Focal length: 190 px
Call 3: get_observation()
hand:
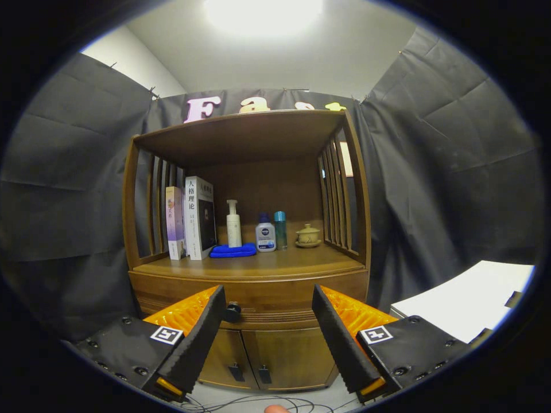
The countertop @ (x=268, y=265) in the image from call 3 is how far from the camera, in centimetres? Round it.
42 cm

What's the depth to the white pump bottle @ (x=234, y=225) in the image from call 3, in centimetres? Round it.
60 cm

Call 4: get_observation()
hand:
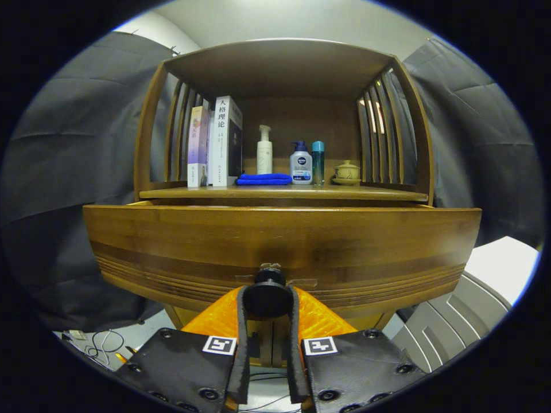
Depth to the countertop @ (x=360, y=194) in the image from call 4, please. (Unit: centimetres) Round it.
27 cm

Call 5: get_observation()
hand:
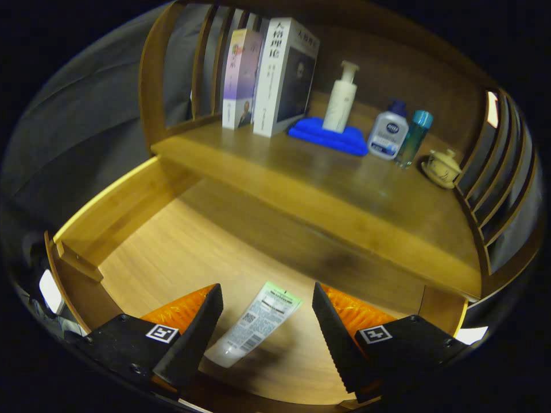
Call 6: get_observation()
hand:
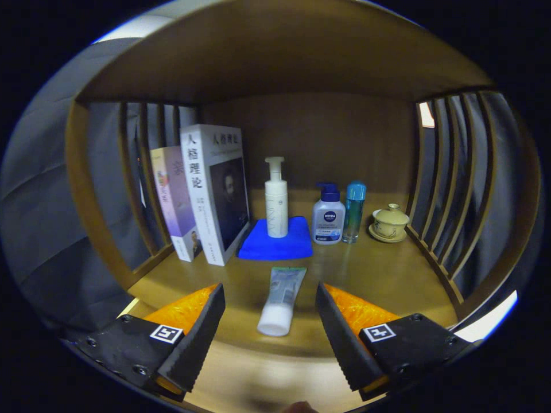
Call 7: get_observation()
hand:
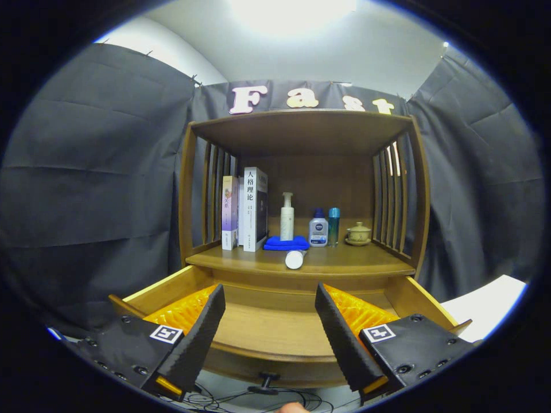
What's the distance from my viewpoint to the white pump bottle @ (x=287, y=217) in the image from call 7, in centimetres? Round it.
61 cm

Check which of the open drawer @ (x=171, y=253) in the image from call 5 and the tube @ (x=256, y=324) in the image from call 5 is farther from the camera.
the open drawer

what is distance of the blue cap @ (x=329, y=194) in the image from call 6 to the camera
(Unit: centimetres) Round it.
33 cm

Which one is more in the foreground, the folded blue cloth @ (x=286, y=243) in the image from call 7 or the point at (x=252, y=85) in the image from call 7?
the folded blue cloth @ (x=286, y=243) in the image from call 7

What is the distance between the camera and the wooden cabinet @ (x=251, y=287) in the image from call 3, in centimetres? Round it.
33 cm

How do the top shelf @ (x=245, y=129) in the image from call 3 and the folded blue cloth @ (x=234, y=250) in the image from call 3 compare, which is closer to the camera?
the top shelf

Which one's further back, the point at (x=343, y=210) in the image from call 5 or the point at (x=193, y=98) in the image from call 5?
the point at (x=193, y=98) in the image from call 5

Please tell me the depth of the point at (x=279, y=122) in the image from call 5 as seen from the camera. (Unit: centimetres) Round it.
30 cm

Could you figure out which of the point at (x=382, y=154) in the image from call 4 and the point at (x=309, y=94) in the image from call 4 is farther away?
the point at (x=309, y=94) in the image from call 4

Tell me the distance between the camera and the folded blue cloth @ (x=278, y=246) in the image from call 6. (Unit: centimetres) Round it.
34 cm

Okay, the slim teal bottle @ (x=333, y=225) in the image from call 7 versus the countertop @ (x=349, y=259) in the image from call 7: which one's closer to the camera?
the countertop

